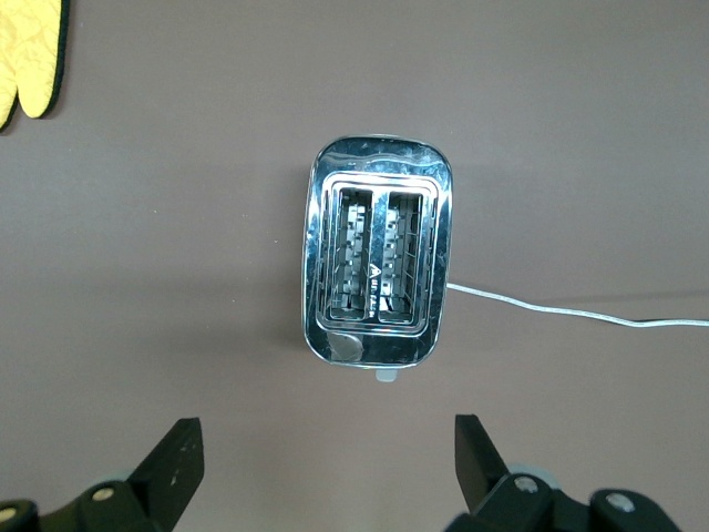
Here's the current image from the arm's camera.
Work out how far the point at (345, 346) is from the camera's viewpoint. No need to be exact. That's 47 cm.
